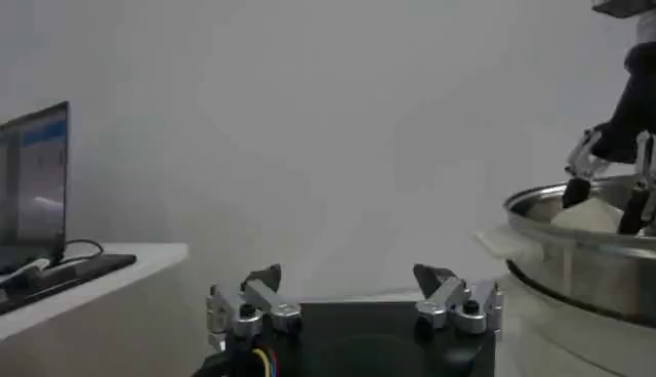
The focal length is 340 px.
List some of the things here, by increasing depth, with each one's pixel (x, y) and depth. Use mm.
1. stainless steel steamer pot: [613, 276], 274 mm
2. white electric cooker: [578, 303], 300 mm
3. black laptop: [34, 145], 666 mm

